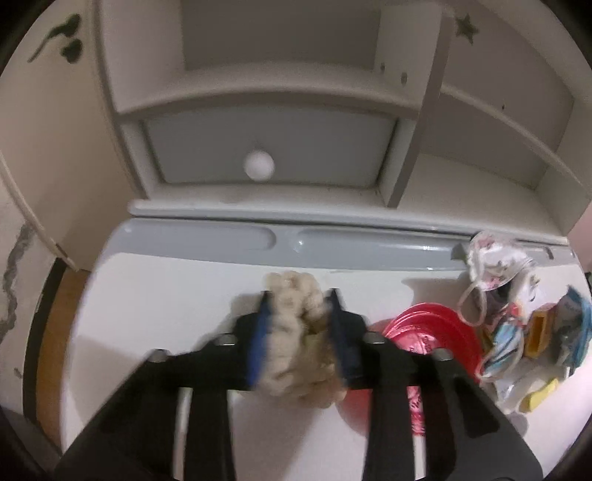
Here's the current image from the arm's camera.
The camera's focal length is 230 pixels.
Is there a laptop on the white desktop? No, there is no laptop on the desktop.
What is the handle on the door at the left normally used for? It is used to open and close the door.
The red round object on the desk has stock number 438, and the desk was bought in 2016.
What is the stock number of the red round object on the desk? 438
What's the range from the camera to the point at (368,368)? 0.070 m
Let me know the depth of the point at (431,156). 0.291 m
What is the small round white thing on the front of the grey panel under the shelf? It is a knob.
